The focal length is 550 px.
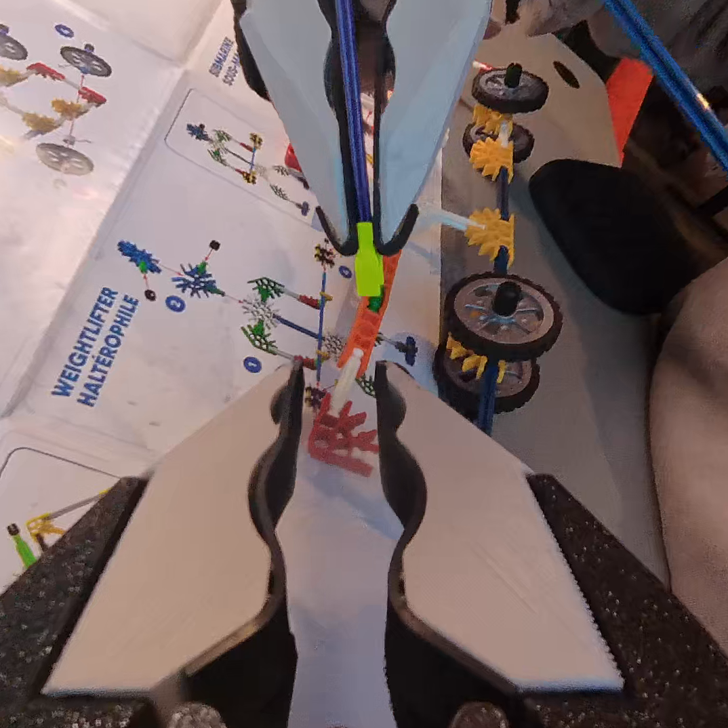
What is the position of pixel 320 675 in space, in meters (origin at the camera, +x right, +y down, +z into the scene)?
(-0.013, 0.092, 0.150)

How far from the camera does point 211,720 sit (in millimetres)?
54

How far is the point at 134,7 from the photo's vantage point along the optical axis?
0.267 metres

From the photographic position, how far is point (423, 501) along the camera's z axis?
0.303ft

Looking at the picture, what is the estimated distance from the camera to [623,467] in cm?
28.8

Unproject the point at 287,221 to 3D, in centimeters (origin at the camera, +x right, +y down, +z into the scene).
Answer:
(-3.4, -6.0, 24.7)

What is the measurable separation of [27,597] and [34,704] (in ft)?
0.055

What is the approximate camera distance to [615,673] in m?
0.062

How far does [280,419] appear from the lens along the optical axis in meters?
0.112

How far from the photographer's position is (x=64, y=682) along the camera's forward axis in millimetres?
59

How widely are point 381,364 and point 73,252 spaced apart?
0.362 ft

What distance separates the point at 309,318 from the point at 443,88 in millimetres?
104

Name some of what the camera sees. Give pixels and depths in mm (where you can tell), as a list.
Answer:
- lime-green end clip (367, 266): 146 mm
- small red snowflake connector (340, 438): 198 mm
- thin blue plastic rod (344, 9): 130 mm
- wheeled yellow-and-black toy axle assembly (499, 262)

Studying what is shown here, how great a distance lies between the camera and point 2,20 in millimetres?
219
